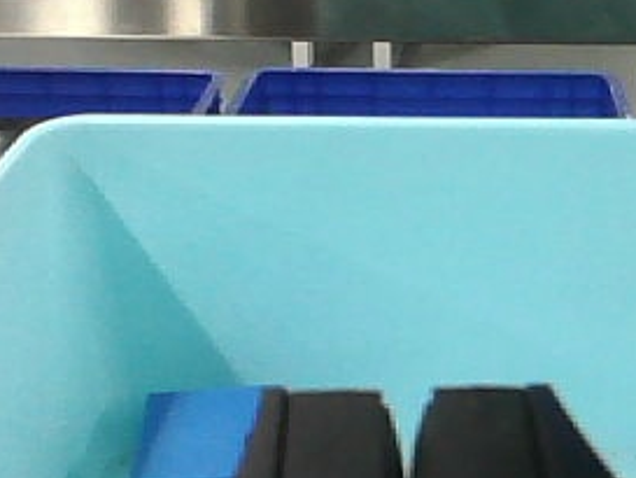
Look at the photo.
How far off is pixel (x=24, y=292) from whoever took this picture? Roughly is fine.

0.29 meters.

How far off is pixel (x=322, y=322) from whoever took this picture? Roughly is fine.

0.32 meters.

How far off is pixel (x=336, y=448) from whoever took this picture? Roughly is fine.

0.10 meters.

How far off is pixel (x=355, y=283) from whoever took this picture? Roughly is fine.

0.31 meters.

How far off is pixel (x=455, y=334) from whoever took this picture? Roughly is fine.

0.32 meters.

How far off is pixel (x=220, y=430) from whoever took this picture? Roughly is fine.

0.29 meters.

